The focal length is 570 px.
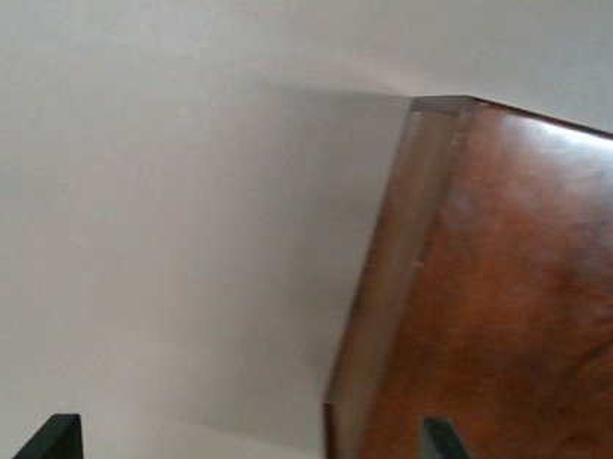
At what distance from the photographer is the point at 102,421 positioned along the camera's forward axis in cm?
64.8

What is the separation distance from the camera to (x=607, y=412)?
0.405 m

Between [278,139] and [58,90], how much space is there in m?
0.228

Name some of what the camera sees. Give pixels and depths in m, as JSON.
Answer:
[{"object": "box", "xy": [548, 329], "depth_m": 0.392}]

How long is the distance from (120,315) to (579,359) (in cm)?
45.1

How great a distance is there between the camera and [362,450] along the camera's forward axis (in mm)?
413

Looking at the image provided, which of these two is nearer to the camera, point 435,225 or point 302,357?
point 435,225

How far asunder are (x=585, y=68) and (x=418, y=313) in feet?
1.098

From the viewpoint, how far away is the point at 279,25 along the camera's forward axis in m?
0.554

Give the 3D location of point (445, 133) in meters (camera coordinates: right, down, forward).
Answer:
(0.095, -0.066, 0.398)

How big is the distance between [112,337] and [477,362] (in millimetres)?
405

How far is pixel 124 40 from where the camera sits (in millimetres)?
558

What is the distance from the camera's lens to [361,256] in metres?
0.603

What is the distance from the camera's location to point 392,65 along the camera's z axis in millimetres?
561

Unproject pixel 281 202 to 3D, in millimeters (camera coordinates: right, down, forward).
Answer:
(-26, -28, 592)

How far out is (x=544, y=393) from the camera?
15.82 inches

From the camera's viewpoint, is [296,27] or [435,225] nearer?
[435,225]

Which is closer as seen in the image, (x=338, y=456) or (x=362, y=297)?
(x=338, y=456)
